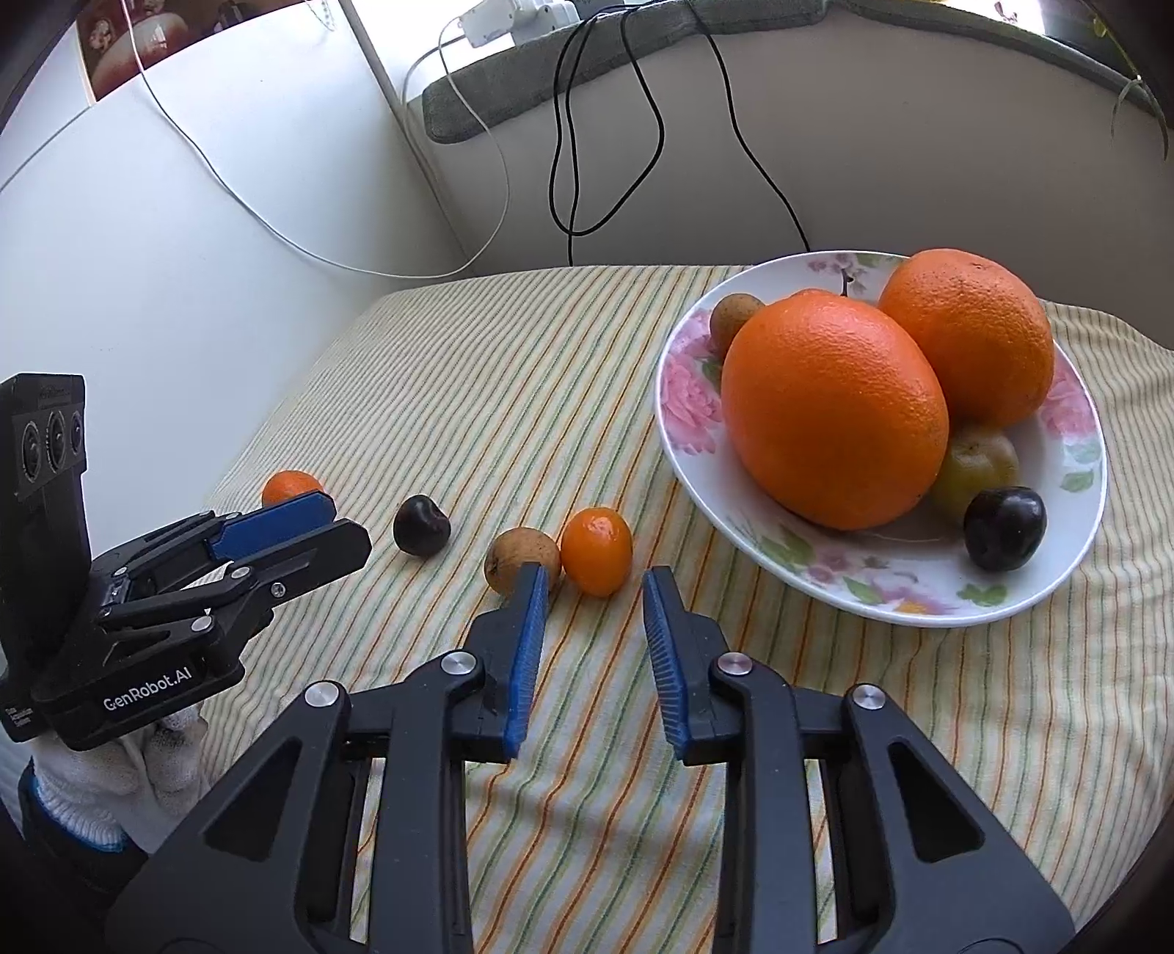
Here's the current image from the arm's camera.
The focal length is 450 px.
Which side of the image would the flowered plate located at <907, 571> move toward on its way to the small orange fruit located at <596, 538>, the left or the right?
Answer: left
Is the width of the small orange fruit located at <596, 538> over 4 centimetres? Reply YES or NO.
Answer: NO
